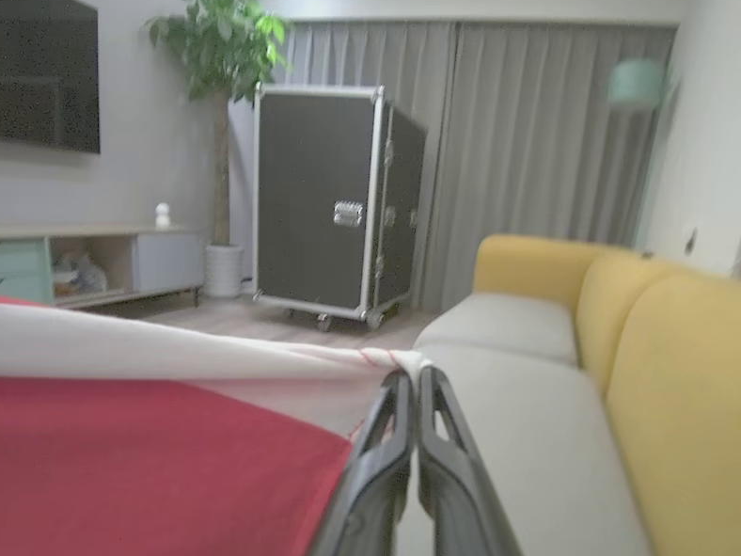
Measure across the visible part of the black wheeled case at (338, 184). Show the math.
Real size ≈ 120.4 cm
Endpoints: (336, 316), (340, 87)
Apparent size = √((340 - 336)² + (316 - 87)²) = 229 px
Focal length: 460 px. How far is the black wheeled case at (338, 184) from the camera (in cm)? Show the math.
Distance = focal length × real size / apparent size = 460 × 120.4 / 229 = 241.9 cm
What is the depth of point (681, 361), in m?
0.801
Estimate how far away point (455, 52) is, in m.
3.271
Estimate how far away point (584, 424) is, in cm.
98.6
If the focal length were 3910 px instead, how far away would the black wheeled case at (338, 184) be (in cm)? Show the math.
Distance = focal length × real size / apparent size = 3910 × 120.4 / 229 = 2055.7 cm
